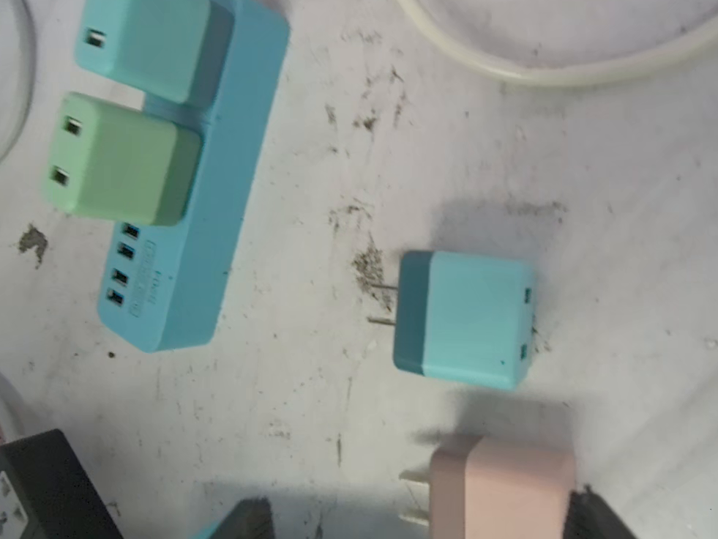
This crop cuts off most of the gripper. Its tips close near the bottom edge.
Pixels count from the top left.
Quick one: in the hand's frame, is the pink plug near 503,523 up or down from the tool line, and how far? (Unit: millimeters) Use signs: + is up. -58
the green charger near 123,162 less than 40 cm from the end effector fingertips yes
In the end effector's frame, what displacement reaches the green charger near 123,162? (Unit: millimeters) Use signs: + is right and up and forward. -107, 28, 119
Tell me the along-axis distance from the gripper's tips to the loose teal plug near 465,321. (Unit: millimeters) 75
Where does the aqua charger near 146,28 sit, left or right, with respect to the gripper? left
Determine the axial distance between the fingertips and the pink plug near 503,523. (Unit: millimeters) 41
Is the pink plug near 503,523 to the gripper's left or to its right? right
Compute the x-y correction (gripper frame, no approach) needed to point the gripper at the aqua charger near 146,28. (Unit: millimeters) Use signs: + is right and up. -94, 71
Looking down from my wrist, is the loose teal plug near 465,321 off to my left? no
